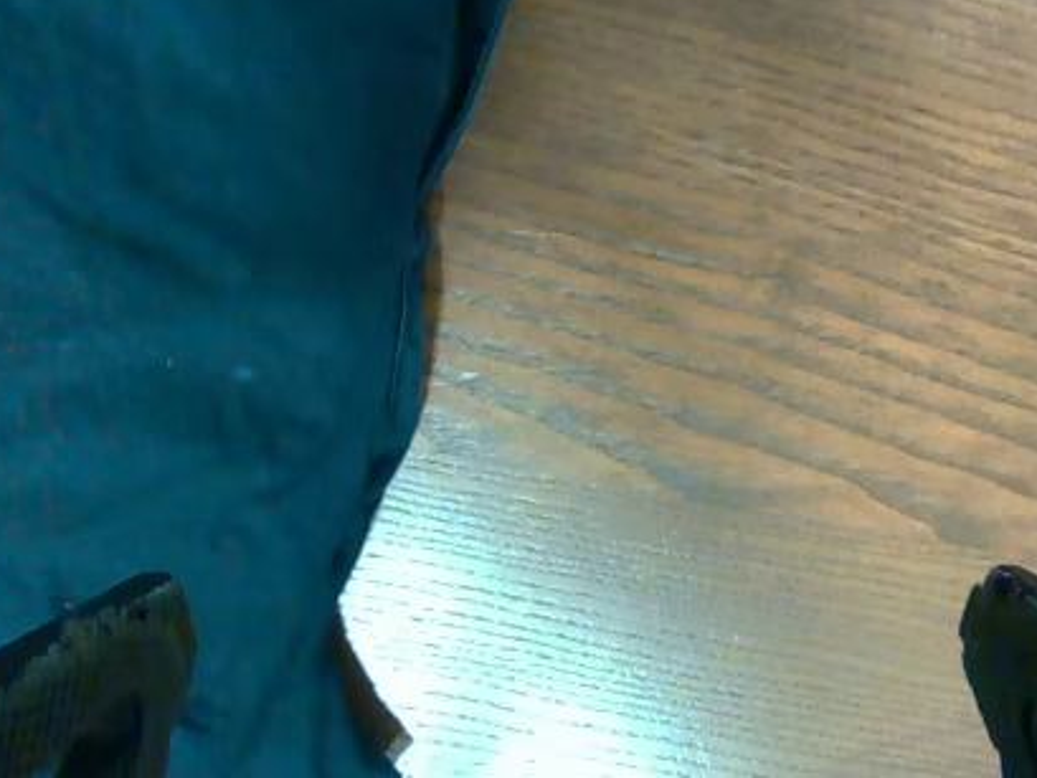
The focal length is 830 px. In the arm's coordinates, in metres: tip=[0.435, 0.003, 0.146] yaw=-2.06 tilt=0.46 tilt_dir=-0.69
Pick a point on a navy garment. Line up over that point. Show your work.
Navy garment: at (122, 67)
Where the gripper would land: (526, 431)
Offset right in the image ≈ -0.089 m
Offset up in the image ≈ 0.086 m
Image right, in the arm's axes = (cos(yaw), sin(yaw)) = (cos(-2.06), sin(-2.06)) = (-0.470, -0.883)
Image up, in the arm's axes = (-sin(yaw), cos(yaw)) = (0.883, -0.470)
Move = offset right × image right + offset up × image up = -0.089 × (-0.470, -0.883) + 0.086 × (0.883, -0.470) = (0.118, 0.038) m
New position = tip + move = (0.435, 0.003) + (0.118, 0.038) = (0.553, 0.041) m
Distance to move = √(0.118² + 0.038²) = 0.124 m
Lined up before the move (within 0.02 m)? 0.124 ≥ 0.02, so no
